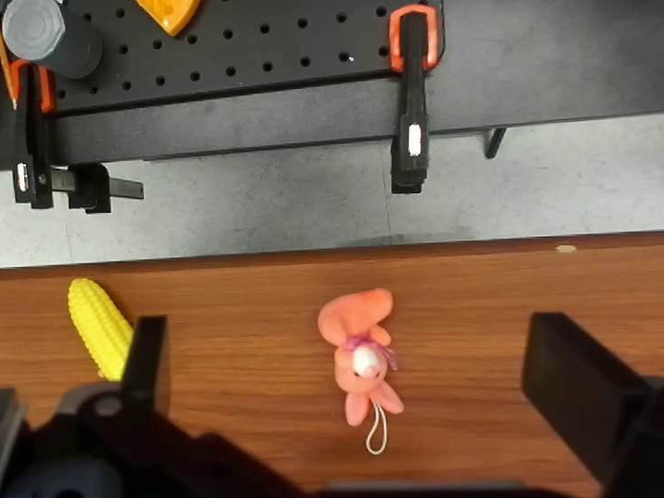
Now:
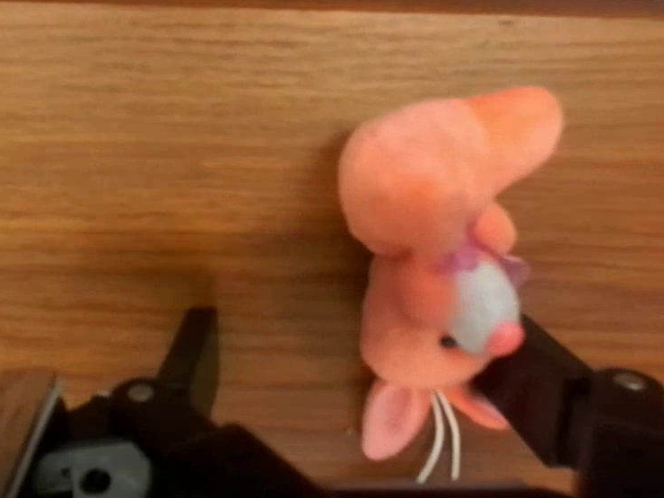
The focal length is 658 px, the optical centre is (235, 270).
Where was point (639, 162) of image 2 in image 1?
[430, 307]
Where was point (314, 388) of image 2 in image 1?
[317, 397]
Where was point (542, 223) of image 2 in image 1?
[396, 331]
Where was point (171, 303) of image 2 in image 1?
[262, 366]
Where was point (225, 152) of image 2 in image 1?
[276, 312]
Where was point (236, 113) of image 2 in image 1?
[279, 299]
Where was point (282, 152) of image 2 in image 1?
[296, 311]
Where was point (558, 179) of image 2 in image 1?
[399, 315]
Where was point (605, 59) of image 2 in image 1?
[408, 272]
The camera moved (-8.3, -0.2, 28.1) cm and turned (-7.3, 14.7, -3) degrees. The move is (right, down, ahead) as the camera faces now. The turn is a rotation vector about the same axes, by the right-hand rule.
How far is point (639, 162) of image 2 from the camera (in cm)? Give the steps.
In image 1: (430, 307)
Lens distortion: small
Without the rotation = (430, 307) rotated by (7.3, -14.7, 3) degrees = (256, 228)
Parallax in x = 256 - 639 = -383 px
Pixels from centre = 256 - 235 = 21 px
Depth = (focal length * move right - pixels from centre * move ahead) / parallax = (658 * (-8.3) - 21 * 28.1) / (-383) = (-5461.4 - 590.1) / (-383) = -6051.5 / (-383) = 15.8 cm
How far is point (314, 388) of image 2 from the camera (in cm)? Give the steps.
In image 1: (317, 397)
Lens distortion: small
Without the rotation = (317, 397) rotated by (7.3, -14.7, 3) degrees = (143, 311)
Parallax in x = 143 - 314 = -171 px
Pixels from centre = 143 - 235 = -92 px
Depth = (focal length * move right - pixels from centre * move ahead) / parallax = (658 * (-8.3) - (-92) * 28.1) / (-171) = (-5461.4 - (-2585.2)) / (-171) = -2876.2 / (-171) = 16.8 cm
